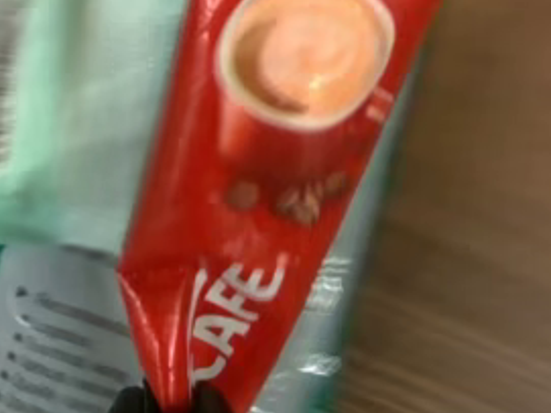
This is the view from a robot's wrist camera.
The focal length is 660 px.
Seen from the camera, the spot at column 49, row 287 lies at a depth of 118 mm.
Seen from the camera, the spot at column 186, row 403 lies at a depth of 86 mm.
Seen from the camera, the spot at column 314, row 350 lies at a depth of 134 mm.
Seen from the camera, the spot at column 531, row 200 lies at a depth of 146 mm.
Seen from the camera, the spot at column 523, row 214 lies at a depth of 146 mm.
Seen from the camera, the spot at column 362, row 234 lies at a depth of 140 mm.
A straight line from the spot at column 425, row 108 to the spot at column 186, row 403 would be 85 mm long.
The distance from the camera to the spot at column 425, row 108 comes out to 144 mm.
